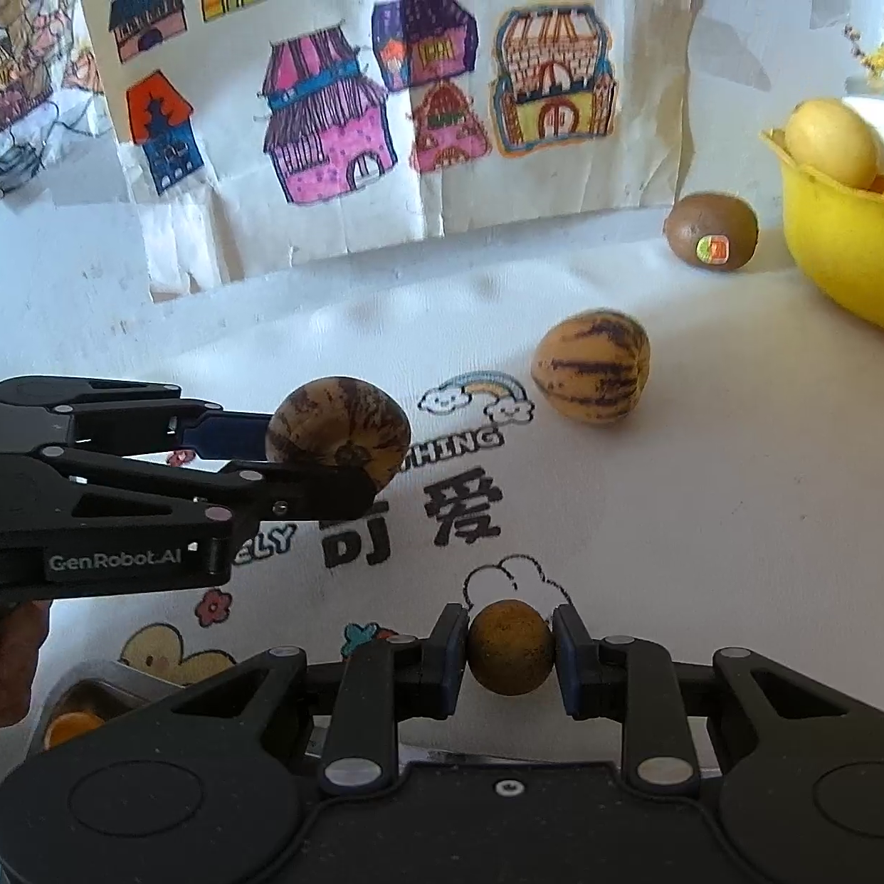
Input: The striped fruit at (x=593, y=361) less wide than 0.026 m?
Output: No
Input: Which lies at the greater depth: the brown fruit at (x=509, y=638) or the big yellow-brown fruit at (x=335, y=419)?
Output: big yellow-brown fruit
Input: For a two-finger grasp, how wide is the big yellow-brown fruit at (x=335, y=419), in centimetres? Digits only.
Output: 3.1
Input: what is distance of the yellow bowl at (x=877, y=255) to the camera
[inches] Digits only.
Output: 8.9
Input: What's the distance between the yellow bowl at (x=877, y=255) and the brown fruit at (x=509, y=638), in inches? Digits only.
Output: 11.3
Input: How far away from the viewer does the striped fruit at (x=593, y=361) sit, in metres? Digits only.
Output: 0.211
